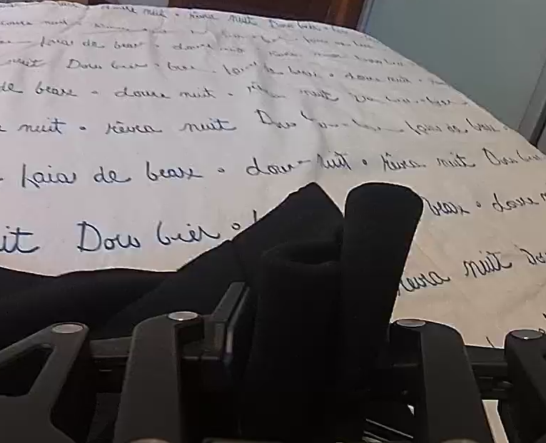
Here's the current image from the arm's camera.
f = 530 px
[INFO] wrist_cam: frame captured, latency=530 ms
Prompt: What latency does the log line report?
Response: The log line reports a latency of 530 ms.

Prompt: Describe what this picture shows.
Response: A black gripper is holding dark fabric above a bed covered with a pale cloth printed with blue handwriting-style words.

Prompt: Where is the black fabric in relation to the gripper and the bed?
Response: The black fabric is between the gripper's fingers, in front of the printed bed cover.

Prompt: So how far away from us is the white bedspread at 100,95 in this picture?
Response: 423 mm

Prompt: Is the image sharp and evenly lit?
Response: It is a bit soft and grainy, with dim light and very dark black areas.

